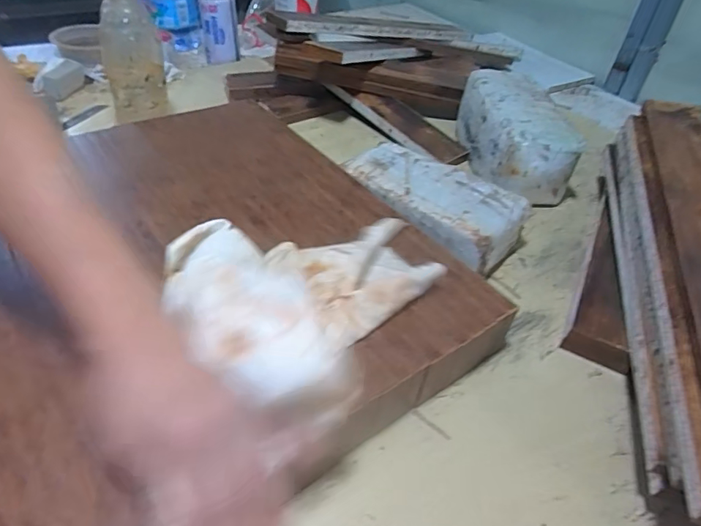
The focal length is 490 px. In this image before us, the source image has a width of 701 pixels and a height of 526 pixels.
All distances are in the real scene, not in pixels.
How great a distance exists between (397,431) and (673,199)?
32.1cm

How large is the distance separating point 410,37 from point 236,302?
2.570 ft

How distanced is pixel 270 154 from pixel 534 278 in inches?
13.25

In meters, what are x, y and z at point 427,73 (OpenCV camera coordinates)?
(0.129, -0.317, 0.816)

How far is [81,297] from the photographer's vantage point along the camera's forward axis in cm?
28.0

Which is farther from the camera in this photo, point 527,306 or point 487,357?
point 527,306

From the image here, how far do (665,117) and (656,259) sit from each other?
23.4 centimetres

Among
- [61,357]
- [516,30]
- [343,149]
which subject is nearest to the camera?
[61,357]

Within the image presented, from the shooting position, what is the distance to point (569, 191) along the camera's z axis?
686 millimetres

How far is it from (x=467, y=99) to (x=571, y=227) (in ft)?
0.799

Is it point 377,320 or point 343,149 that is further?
point 343,149

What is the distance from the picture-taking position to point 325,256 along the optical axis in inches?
16.34

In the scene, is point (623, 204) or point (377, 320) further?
point (623, 204)

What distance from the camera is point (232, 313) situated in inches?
12.12

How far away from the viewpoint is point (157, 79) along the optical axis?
2.162 ft

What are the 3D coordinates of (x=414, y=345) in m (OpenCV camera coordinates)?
(0.050, 0.064, 0.381)

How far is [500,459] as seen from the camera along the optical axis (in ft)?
1.261

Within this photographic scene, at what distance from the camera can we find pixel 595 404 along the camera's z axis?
1.416 feet

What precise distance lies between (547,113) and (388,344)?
0.427 m

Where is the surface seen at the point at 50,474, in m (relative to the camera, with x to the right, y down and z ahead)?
(-0.175, 0.124, 0.285)

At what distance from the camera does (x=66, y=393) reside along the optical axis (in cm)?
32.3

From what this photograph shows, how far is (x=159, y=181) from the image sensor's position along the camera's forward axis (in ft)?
1.697

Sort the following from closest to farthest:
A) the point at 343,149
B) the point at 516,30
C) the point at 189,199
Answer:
the point at 189,199 < the point at 343,149 < the point at 516,30
